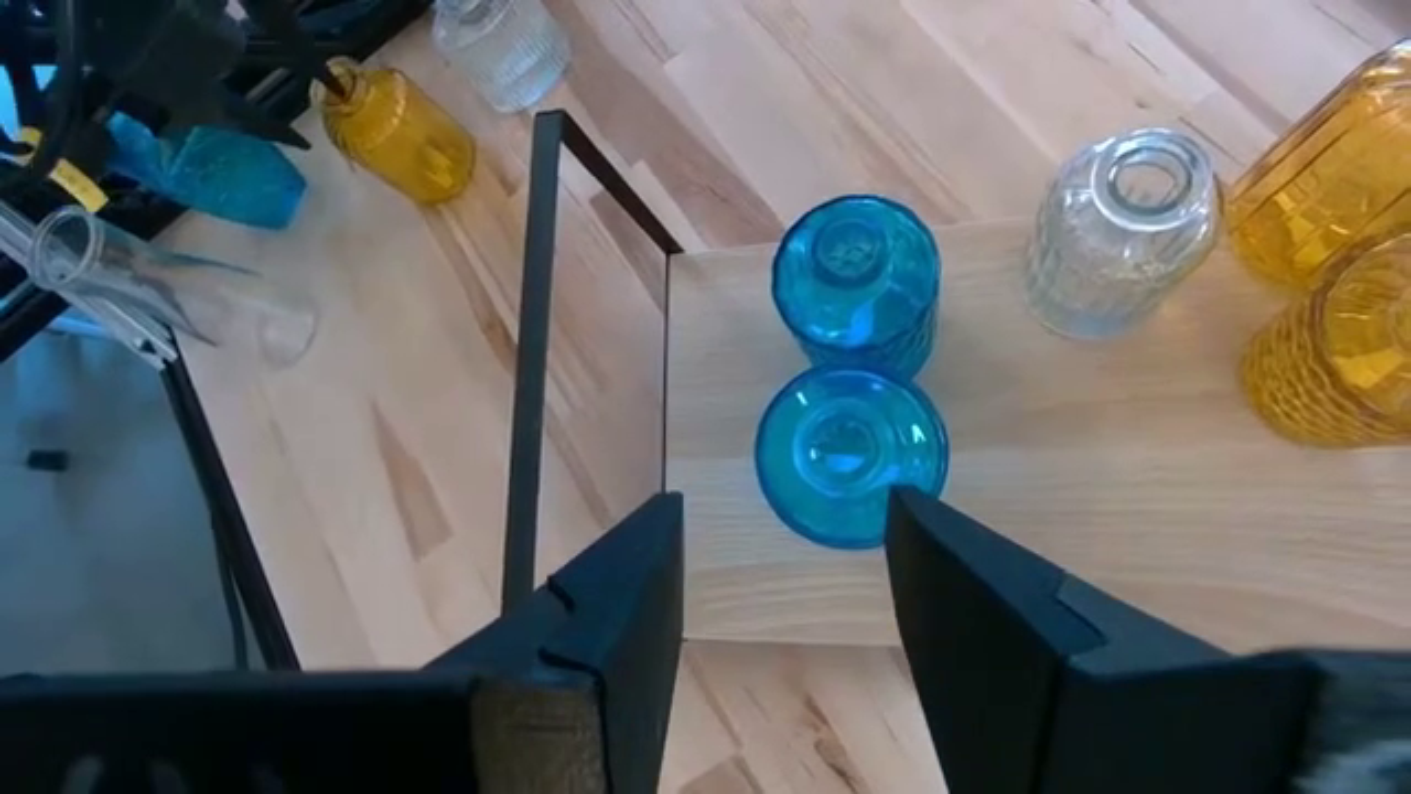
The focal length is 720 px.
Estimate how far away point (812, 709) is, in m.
0.365
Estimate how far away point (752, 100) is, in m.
0.441
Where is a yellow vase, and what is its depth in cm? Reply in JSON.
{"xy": [400, 135], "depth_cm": 41.9}
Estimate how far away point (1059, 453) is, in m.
0.316
